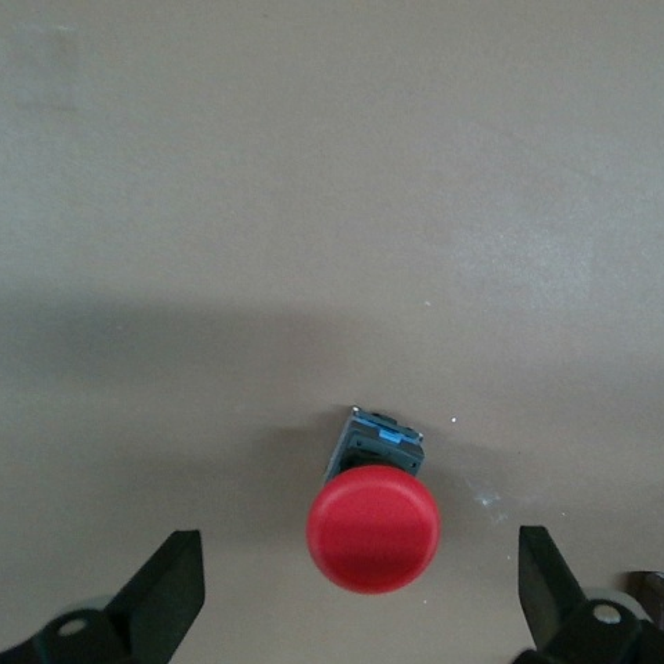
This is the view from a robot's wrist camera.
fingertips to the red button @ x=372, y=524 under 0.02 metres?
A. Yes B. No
A. Yes

